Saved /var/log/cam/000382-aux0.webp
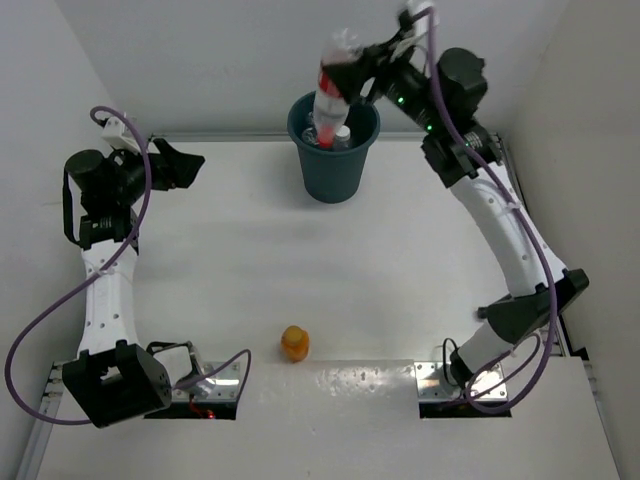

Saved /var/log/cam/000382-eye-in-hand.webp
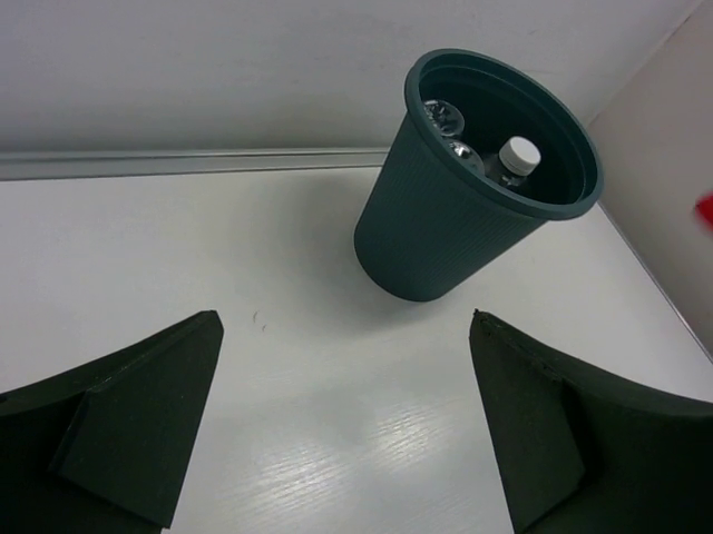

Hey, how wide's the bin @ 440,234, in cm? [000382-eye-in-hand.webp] 19.9
